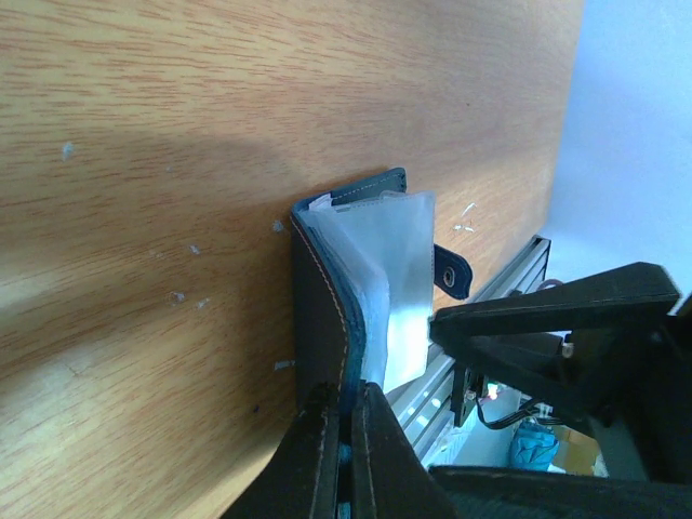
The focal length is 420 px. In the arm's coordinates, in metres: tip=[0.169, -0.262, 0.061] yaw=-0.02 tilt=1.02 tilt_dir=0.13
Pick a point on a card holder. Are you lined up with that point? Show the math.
Card holder: at (328, 313)
Spot straight below the gripper: (190, 340)
Offset right in the image ≈ 0.020 m
Offset up in the image ≈ 0.009 m
Image right, in the arm's axes = (cos(yaw), sin(yaw)) = (cos(-0.02), sin(-0.02)) = (1.000, -0.020)
Image up, in the arm's axes = (-sin(yaw), cos(yaw)) = (0.020, 1.000)
Move = offset right · image right + offset up · image up = 0.020 · (1.000, -0.020) + 0.009 · (0.020, 1.000) = (0.020, 0.009) m
New position = tip + move = (0.169, -0.262) + (0.020, 0.009) = (0.189, -0.253) m
Distance to move = √(0.020² + 0.009²) = 0.022 m
Lined up (within 0.02 m)? 0.022 ≥ 0.02, so no
